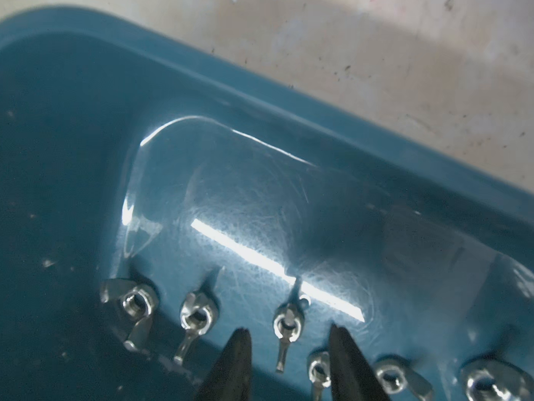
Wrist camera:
can u tell if the glossy storage box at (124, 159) is left or right of gripper Answer: left
In gripper-forward terms, how far away is the glossy storage box from the tips (centimetres)? Leave out the unit. Answer: 5.2
